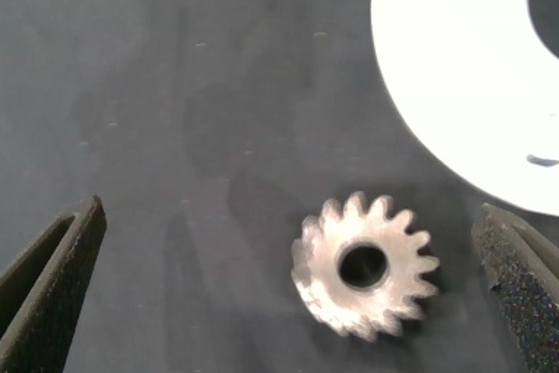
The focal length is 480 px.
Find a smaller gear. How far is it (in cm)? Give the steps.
Location: (364, 266)
Endpoints: (322, 212), (406, 318)
Size in the image = sqrt((406 - 322)^2 + (318 - 212)^2) = 135 px
Physical size: about 4.5 cm
Depth = focal length * physical size / size in the image = 480 * 4.5 / 135 = 16.0 cm
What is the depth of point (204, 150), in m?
0.177
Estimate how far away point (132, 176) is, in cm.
18.2
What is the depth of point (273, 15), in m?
0.170
